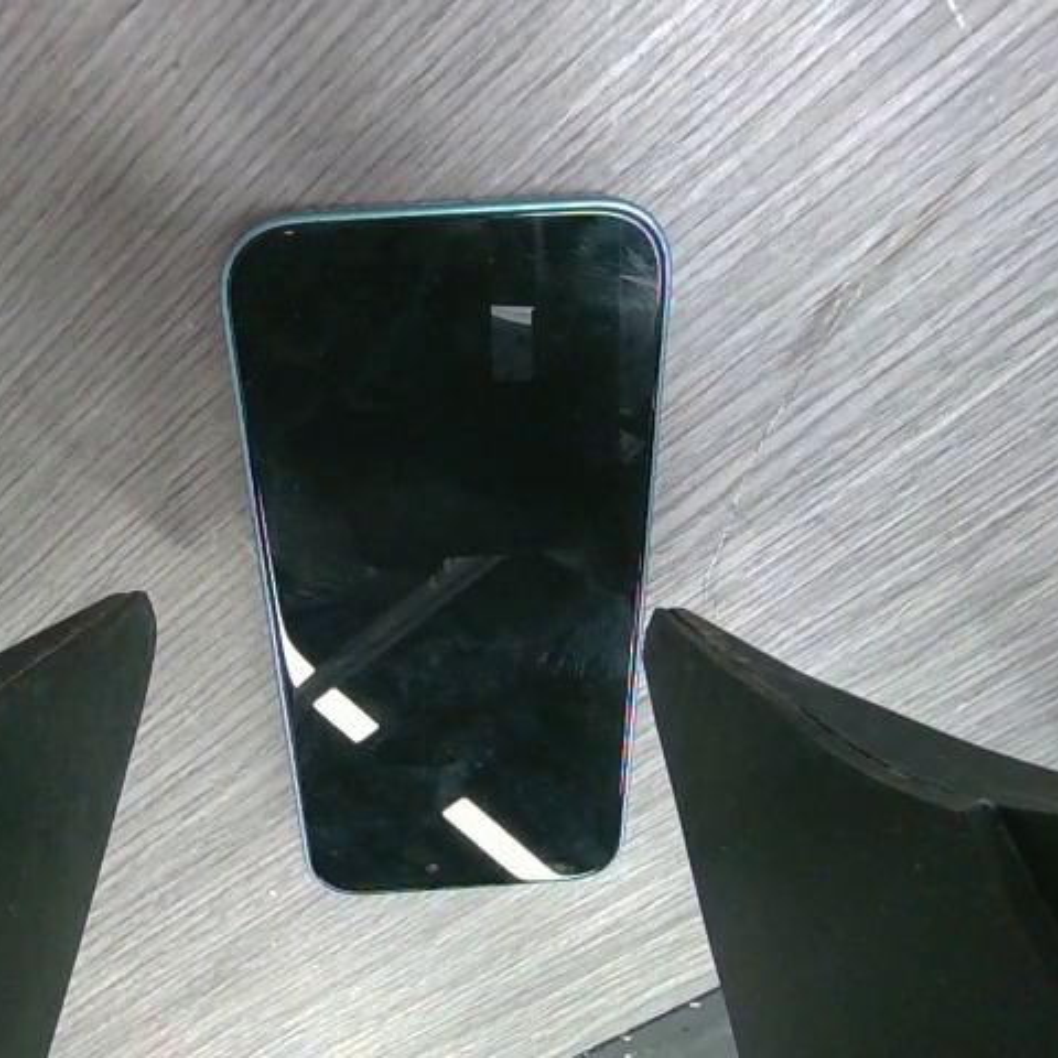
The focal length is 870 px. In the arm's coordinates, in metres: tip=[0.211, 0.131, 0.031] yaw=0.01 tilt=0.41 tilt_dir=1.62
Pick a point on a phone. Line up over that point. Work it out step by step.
Phone: pixel (448, 364)
Going straight down, the gripper lands at: (397, 596)
Error right in the image ~ 0.008 m
Error up in the image ~ 0.044 m
Image right, in the arm's axes = (cos(yaw), sin(yaw)) = (cos(0.01), sin(0.01)) = (1.000, 0.010)
Image up, in the arm's axes = (-sin(yaw), cos(yaw)) = (-0.010, 1.000)
Move = error right * image right + error up * image up = 0.008 * (1.000, 0.010) + 0.044 * (-0.010, 1.000) = (0.008, 0.044) m
Target = tip + move = (0.211, 0.131) + (0.008, 0.044) = (0.219, 0.175) m
Distance to move = sqrt(0.008**2 + 0.044**2) = 0.045 m
Already lined up (within 0.02 m)? 0.045 >= 0.02, so no
